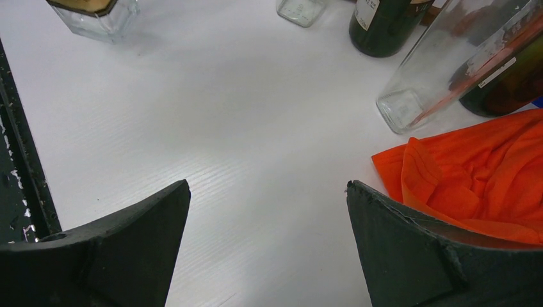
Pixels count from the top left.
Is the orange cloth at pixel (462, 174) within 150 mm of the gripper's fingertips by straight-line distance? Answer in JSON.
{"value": false}
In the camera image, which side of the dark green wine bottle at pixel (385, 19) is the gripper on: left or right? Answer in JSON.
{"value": "left"}
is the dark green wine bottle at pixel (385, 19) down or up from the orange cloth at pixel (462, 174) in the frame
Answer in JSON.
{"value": "up"}
